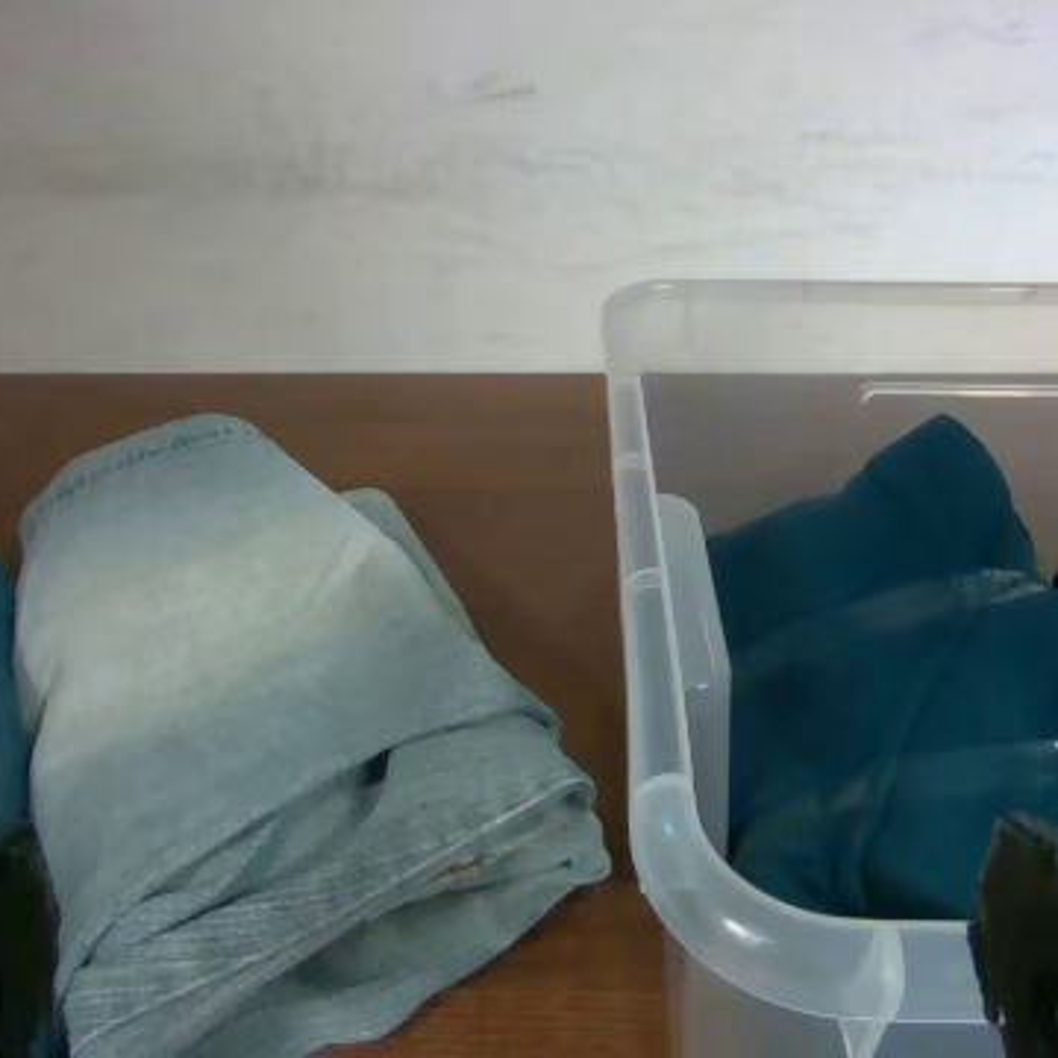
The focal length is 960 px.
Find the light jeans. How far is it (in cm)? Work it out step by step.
Location: (315, 794)
Endpoints: (33, 765), (534, 696)
Apparent span = √((534 − 33)² + (765 − 696)²) = 506 px
Actual span ≈ 15.0 cm
Depth = focal length × actual span ÷ apparent span = 960 × 15.0 ÷ 506 = 28.5 cm
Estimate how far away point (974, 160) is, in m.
0.547
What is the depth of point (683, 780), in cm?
15.6
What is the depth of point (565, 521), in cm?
47.2
